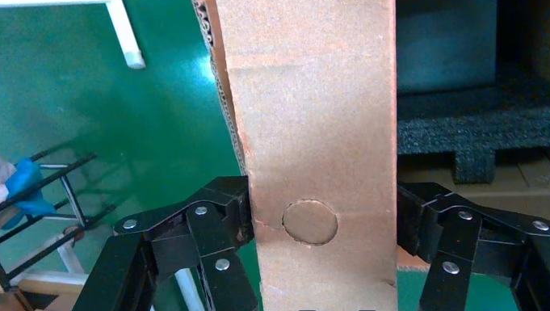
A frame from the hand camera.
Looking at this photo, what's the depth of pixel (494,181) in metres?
0.38 m
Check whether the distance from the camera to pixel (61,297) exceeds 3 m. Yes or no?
no
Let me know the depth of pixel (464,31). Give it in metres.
0.40 m
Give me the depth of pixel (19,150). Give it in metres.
2.01 m
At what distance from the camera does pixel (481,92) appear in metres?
0.41 m
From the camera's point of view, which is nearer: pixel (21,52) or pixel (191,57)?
pixel (191,57)
